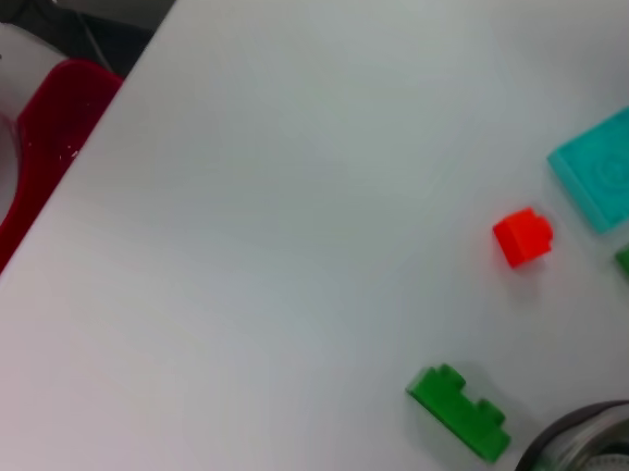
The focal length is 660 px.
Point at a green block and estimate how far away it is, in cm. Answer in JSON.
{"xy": [475, 424], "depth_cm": 20.0}
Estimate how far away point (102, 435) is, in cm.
20.0
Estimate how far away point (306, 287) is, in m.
0.215
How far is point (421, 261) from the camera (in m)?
0.220
